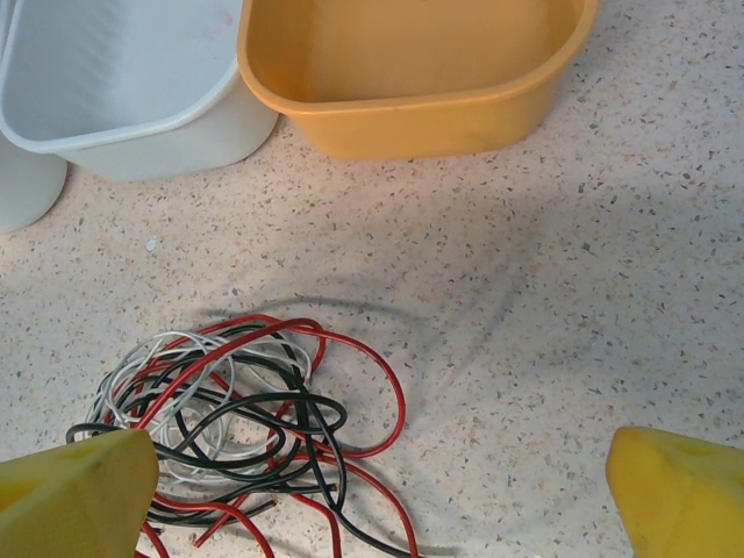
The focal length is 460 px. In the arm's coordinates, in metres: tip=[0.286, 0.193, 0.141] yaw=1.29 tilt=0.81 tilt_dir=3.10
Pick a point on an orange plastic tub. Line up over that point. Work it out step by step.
Orange plastic tub: pixel (378, 78)
Going straight down, the gripper lands at: (446, 443)
Error right in the picture ≈ -0.029 m
Error up in the picture ≈ 0.207 m
Picture right, in the arm's axes = (cos(yaw), sin(yaw)) = (cos(1.29), sin(1.29)) = (0.277, 0.961)
Picture up, in the arm's axes = (-sin(yaw), cos(yaw)) = (-0.961, 0.277)
Move = error right · picture right + error up · picture up = -0.029 · (0.277, 0.961) + 0.207 · (-0.961, 0.277) = (-0.207, 0.029) m
Goal = tip + move = (0.286, 0.193) + (-0.207, 0.029) = (0.079, 0.222) m
Length of the move = √((-0.207)² + 0.029²) = 0.209 m
Lined up to begin with (within 0.02 m)? 0.209 ≥ 0.02, so no
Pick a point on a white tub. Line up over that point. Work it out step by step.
White tub: pixel (128, 87)
Going straight down, the gripper lands at: (446, 443)
Error right in the picture ≈ -0.214 m
Error up in the picture ≈ 0.242 m
Picture right, in the arm's axes = (cos(yaw), sin(yaw)) = (cos(1.29), sin(1.29)) = (0.277, 0.961)
Picture up, in the arm's axes = (-sin(yaw), cos(yaw)) = (-0.961, 0.277)
Move = error right · picture right + error up · picture up = -0.214 · (0.277, 0.961) + 0.242 · (-0.961, 0.277) = (-0.292, -0.139) m
Goal = tip + move = (0.286, 0.193) + (-0.292, -0.139) = (-0.006, 0.054) m
Length of the move = √((-0.292)² + (-0.139)²) = 0.323 m
Lined up to begin with (within 0.02 m)? 0.323 ≥ 0.02, so no
